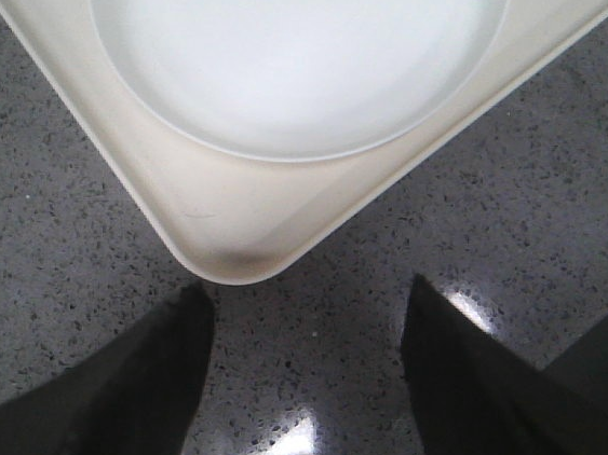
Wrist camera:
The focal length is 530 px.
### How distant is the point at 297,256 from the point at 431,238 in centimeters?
5.7

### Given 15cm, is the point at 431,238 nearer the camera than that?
no

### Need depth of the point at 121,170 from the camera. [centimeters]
23.1

